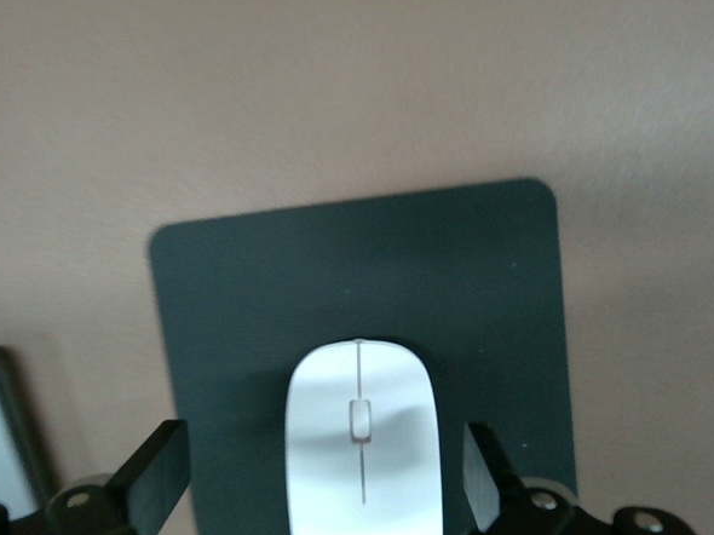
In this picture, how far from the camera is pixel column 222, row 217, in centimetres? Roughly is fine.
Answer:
19 centimetres
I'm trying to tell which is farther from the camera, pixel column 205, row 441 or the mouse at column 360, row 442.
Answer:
Pixel column 205, row 441
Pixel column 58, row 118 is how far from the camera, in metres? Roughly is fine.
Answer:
0.19 metres
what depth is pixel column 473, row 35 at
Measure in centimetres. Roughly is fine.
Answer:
18 centimetres
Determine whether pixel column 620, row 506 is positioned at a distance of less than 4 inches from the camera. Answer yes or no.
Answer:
No
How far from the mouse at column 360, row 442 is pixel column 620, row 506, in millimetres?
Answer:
116 millimetres
